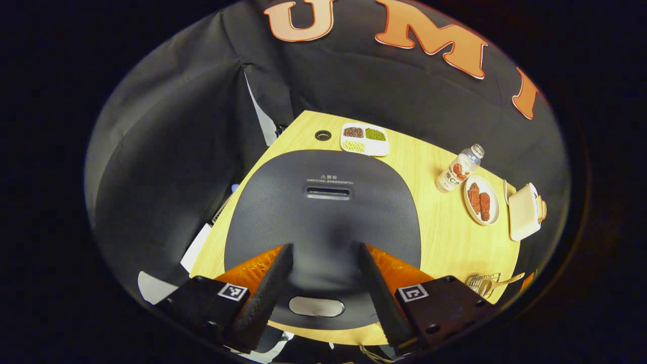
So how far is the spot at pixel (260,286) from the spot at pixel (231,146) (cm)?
91.3 cm
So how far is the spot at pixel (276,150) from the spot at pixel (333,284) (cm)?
46.5 cm
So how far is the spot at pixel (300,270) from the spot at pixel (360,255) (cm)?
6.5 cm
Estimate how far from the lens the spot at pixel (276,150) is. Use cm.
49.9 cm
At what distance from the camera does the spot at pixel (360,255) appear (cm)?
14.7 cm
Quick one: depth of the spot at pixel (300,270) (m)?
0.145 m
